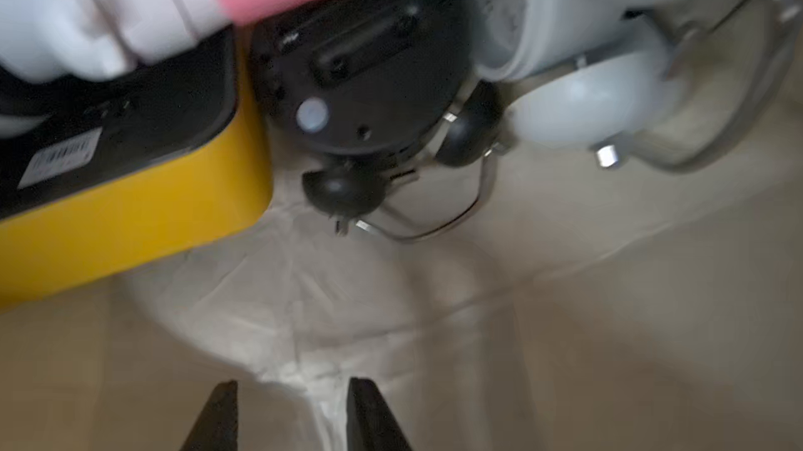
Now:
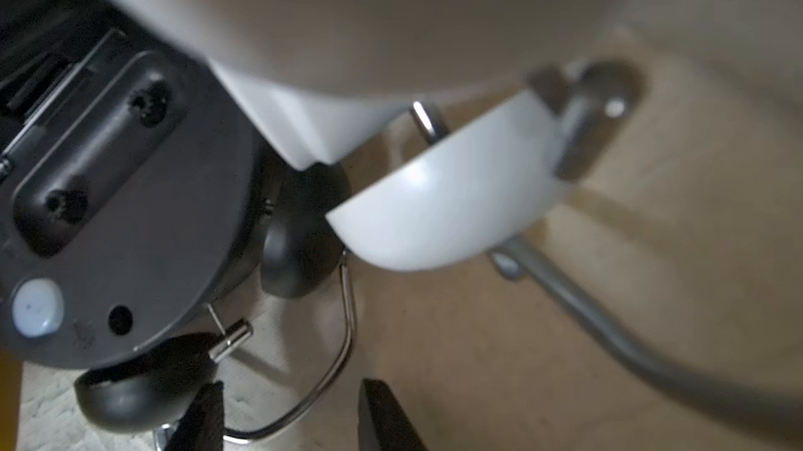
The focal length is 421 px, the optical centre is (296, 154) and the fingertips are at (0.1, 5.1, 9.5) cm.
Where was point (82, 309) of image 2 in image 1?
[339, 122]
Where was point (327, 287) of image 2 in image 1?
[470, 169]
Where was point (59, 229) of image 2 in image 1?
[329, 79]
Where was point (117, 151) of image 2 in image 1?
[374, 47]
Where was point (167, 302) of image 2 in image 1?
[393, 130]
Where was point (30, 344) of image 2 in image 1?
[302, 133]
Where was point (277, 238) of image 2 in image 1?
[459, 126]
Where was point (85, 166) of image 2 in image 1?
[353, 49]
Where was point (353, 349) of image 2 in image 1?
[481, 203]
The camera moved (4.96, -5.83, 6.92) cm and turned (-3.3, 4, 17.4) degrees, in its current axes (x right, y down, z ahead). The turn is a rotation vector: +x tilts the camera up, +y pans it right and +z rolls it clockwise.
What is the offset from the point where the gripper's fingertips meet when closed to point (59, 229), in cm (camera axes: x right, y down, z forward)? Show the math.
In image 1: (329, 79)
Lens distortion: small
With the camera's turn undone = (329, 79) rotated by (3.3, -4, -17.4) degrees = (272, 52)
Disparity in x = 272 - 59 = 213 px
Pixels from centre = 272 - 296 = -24 px
Depth = (focal length × move right - pixels from centre × move ahead) / disparity = (421 × 4.96 - (-24) × 6.92) / 213 = (2088.16 - (-166.08)) / 213 = 2254.24 / 213 = 10.6 cm
Right of the camera = (x - centre x) × depth / focal length = (59 - 296) × 10.6 / 421 = -6.0 cm
Down from the camera = (y - centre y) × depth / focal length = (229 - 154) × 10.6 / 421 = 1.9 cm
Offset = (right, down, depth) - fingertips = (-6.0, 1.9, 10.6) - (0.1, 5.1, 9.5) = (-6.1, -3.2, 1.1) cm
Would closing now pinch that exact spot? no
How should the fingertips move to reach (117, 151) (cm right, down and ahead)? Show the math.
In image 1: (374, 47)
Lens distortion: small
With the camera's turn undone = (374, 47) rotated by (3.3, -4, -17.4) degrees = (306, 8)
Disparity in x = 306 - 117 = 189 px
Pixels from centre = 306 - 296 = 10 px
Depth = (focal length × move right - pixels from centre × move ahead) / disparity = (421 × 4.96 - 10 × 6.92) / 189 = (2088.16 - 69.2) / 189 = 2018.96 / 189 = 10.7 cm
Right of the camera = (x - centre x) × depth / focal length = (117 - 296) × 10.7 / 421 = -4.5 cm
Down from the camera = (y - centre y) × depth / focal length = (151 - 154) × 10.7 / 421 = -0.1 cm
Offset = (right, down, depth) - fingertips = (-4.5, -0.1, 10.7) - (0.1, 5.1, 9.5) = (-4.6, -5.2, 1.2) cm
Would closing now pinch that exact spot? no
